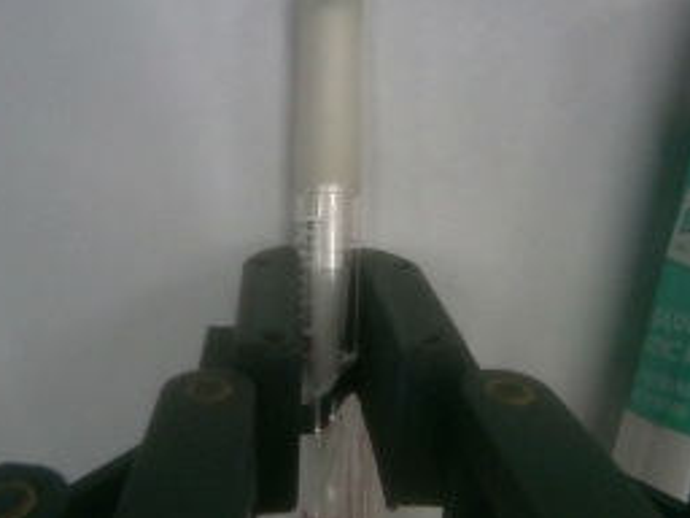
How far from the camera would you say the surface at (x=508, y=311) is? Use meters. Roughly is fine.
0.12

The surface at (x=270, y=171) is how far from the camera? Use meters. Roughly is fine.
0.11

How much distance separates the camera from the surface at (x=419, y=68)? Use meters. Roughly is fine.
0.11

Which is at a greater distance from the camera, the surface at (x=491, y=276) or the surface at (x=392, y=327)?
surface at (x=491, y=276)

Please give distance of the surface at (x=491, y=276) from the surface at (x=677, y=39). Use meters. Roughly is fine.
0.06

